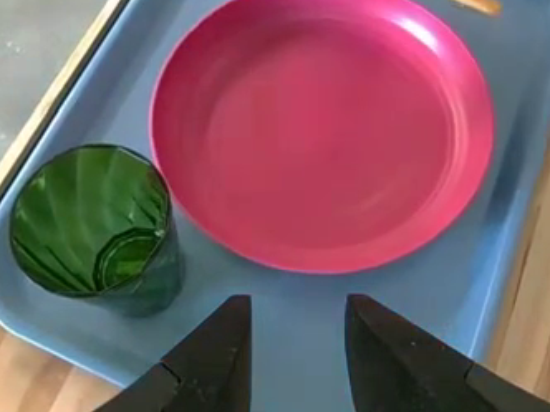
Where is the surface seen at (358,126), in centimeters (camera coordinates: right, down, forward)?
(6.5, -6.2, 42.4)

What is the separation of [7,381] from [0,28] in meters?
1.505

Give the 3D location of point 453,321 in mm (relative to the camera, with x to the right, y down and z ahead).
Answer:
(122, 80, 369)

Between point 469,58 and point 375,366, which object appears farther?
point 469,58

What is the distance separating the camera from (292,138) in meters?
0.422

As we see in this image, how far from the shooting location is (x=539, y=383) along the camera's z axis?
356mm

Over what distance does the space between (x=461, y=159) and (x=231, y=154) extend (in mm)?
170

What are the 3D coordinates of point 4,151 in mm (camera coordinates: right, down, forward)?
(-722, -146, 1407)

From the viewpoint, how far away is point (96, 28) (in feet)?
1.539

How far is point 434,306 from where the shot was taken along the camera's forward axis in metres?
0.374

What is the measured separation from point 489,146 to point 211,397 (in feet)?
1.183

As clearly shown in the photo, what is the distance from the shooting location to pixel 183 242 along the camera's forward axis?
0.398 m

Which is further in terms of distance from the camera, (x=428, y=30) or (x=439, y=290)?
(x=428, y=30)

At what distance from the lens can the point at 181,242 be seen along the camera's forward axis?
0.398 metres

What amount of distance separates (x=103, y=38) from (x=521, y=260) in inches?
15.01

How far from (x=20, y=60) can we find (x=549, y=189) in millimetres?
1507

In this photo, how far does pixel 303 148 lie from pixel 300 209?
52 mm

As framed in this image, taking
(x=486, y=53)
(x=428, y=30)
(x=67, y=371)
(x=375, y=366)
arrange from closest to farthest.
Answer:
(x=375, y=366)
(x=67, y=371)
(x=428, y=30)
(x=486, y=53)

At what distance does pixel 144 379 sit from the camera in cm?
6.8

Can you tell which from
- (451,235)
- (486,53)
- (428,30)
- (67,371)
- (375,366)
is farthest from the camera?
(486,53)

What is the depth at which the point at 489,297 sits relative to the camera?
357mm

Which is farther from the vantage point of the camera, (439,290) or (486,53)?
(486,53)

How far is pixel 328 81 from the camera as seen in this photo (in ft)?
1.446
